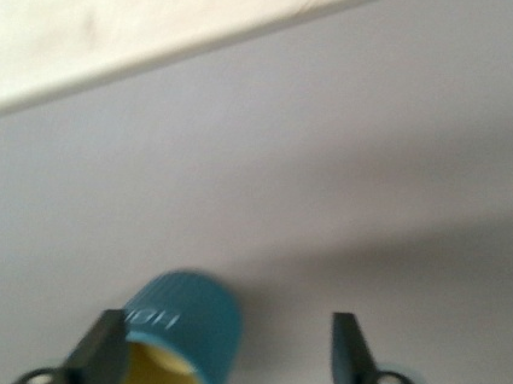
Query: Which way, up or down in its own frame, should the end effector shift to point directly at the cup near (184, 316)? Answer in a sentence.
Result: In the gripper frame, pointing straight at the cup near (184, 316) requires the gripper to move down.
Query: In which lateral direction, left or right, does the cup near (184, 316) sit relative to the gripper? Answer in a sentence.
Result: In this image, the cup near (184, 316) sits on the gripper's left.
